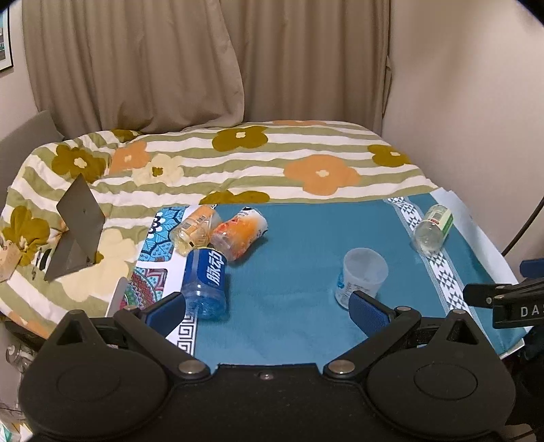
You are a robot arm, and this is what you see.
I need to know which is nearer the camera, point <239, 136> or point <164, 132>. point <239, 136>
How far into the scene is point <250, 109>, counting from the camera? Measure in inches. 53.0 inches
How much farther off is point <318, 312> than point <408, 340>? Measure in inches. 10.3 inches
